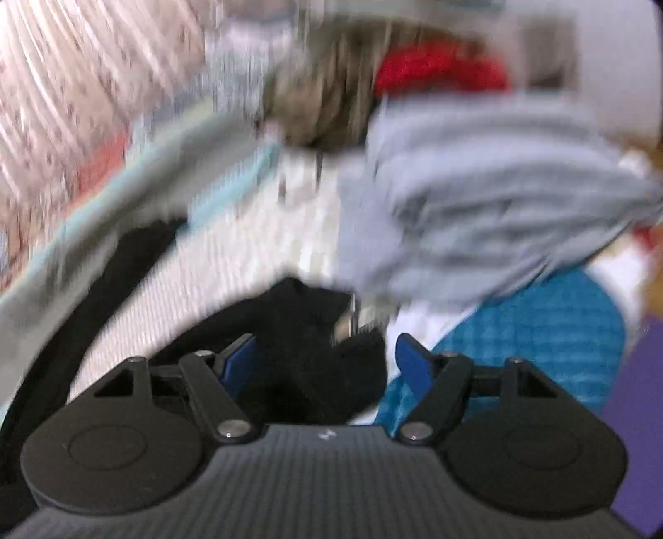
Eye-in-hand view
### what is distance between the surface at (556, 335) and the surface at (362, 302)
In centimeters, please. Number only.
11.7

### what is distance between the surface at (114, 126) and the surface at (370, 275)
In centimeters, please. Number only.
131.7

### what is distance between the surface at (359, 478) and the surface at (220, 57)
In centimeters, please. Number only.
112.2

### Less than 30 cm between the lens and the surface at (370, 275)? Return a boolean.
True

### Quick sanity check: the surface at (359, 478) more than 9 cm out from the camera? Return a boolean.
False

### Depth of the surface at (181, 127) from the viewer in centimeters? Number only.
55.5

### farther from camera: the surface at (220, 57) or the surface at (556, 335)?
surface at (220, 57)

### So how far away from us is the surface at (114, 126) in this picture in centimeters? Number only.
95.1

